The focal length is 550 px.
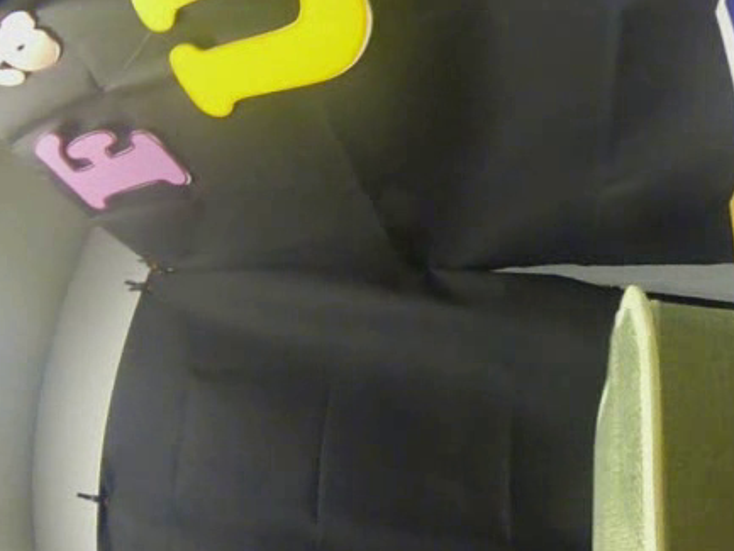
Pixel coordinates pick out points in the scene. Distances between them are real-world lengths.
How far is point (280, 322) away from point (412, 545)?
602 millimetres

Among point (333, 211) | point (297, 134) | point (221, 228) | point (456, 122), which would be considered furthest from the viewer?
point (221, 228)

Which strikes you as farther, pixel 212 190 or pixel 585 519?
pixel 212 190

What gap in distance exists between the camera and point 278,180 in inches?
38.62

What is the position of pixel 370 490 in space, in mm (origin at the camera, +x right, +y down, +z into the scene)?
(-14, 427, 940)

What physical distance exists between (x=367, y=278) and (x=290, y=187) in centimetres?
29.0

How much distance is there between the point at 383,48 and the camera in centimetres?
64.4

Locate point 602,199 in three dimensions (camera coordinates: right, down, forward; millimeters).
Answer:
(336, -141, 782)

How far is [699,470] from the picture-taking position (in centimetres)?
12.9

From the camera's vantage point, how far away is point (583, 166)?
28.86 inches

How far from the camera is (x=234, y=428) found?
3.772 feet

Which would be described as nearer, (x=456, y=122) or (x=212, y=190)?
(x=456, y=122)

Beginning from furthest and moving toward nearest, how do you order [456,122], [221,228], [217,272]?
[217,272] → [221,228] → [456,122]

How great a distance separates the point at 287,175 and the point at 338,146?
142mm

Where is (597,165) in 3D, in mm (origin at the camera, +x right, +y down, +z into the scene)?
(296, -185, 719)

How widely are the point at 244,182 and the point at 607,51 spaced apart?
65.9 centimetres

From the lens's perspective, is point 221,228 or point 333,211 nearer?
point 333,211

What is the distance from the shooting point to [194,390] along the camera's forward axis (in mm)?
1261

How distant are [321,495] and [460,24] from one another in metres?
0.890

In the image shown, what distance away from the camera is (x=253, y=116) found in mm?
826

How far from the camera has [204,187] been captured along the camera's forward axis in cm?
104.9

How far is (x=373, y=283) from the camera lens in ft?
3.760

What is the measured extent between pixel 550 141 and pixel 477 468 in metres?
0.605
